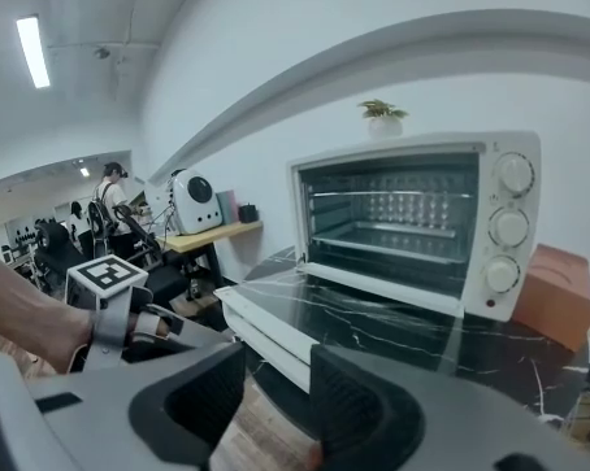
Camera-to-spot at pixel (x=270, y=243) range?
A. 35 in
B. 53 in
B
What's the additional depth of the spot at pixel (x=265, y=291) compared with the spot at pixel (x=259, y=376)?
A. 12 in
B. 8 in
C. 19 in
B
In this picture, how far from the camera is the spot at pixel (x=343, y=249)?
A. 35 in
B. 23 in
C. 16 in
D. 10 in
C
Estimate depth: the spot at pixel (x=355, y=421).
A. 1 in
B. 2 in
B
From the camera, how far is the spot at pixel (x=277, y=147)?
A. 29 in
B. 43 in
B
I need to know if the spot at pixel (x=324, y=135) is closer than 50 in to the camera.
A. No
B. Yes
B
